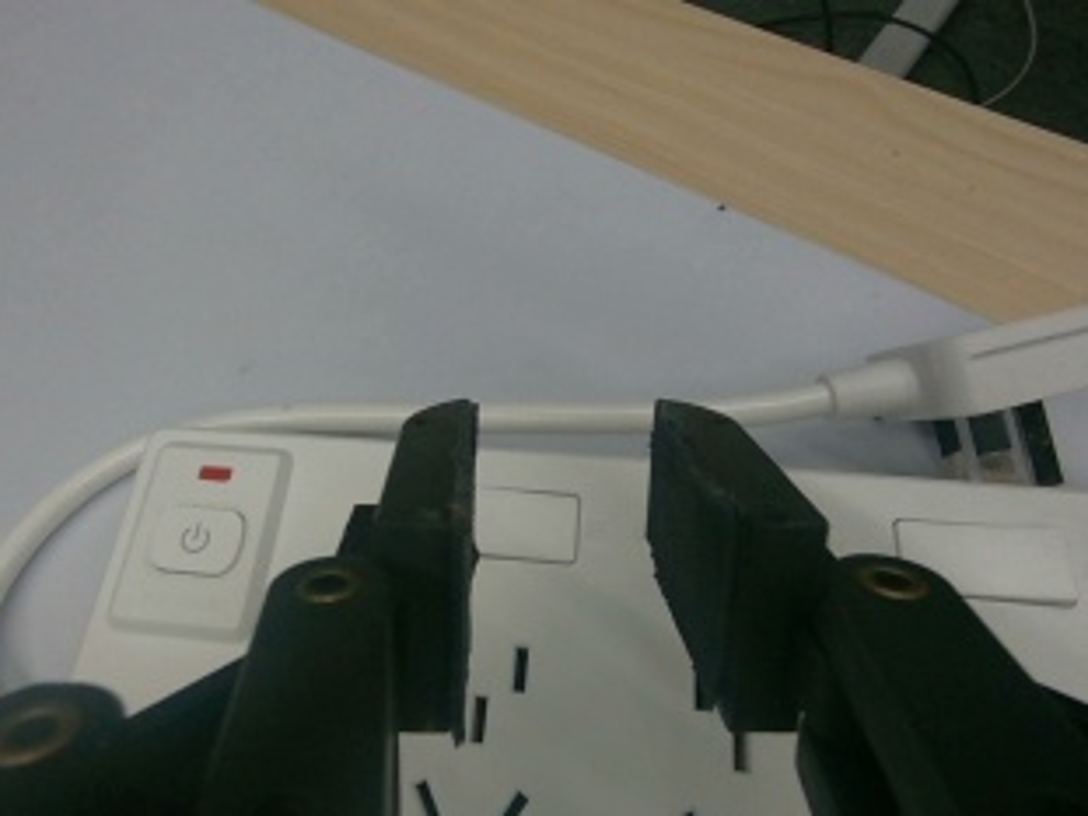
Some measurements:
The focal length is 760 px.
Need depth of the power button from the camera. 14.7 centimeters
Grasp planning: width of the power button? 1.2 centimeters
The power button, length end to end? 1.8 centimeters
